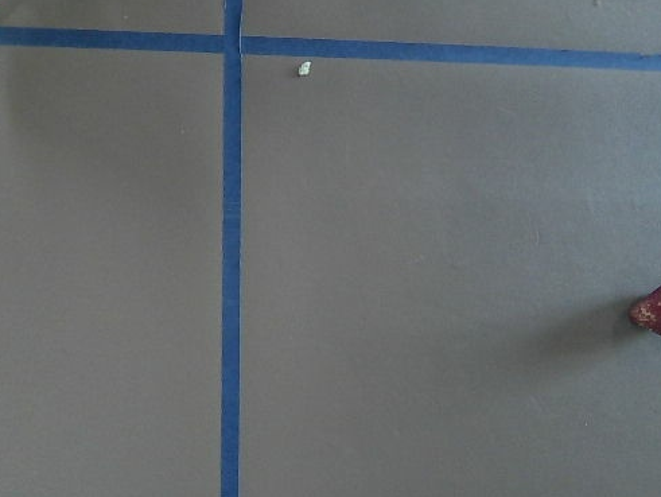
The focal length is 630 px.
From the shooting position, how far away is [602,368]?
0.368 m

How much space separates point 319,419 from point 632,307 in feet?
0.628

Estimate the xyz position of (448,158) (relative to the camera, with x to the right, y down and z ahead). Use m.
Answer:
(0.066, -0.050, 0.358)

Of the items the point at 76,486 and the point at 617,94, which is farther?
the point at 617,94

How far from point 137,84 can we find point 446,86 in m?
0.169

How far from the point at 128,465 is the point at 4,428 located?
6.8 cm

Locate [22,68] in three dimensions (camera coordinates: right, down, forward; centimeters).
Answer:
(-16.3, -9.5, 32.6)

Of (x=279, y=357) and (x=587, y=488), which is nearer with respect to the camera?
(x=279, y=357)

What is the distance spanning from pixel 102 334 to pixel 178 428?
65 millimetres

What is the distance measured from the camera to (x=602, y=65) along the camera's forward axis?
0.372 meters

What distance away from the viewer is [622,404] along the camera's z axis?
0.369 metres

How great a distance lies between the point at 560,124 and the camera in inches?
14.47

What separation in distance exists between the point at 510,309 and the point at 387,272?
0.074 meters

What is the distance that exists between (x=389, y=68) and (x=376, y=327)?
0.473 ft

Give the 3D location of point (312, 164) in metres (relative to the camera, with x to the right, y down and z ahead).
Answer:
(-0.010, -0.046, 0.347)

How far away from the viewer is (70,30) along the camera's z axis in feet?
1.084

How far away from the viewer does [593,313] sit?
1.207 ft

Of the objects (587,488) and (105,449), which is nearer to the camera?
(105,449)

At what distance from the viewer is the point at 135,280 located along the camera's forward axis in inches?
13.07

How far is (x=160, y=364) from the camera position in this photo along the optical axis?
0.333 m

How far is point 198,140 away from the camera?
0.339 meters
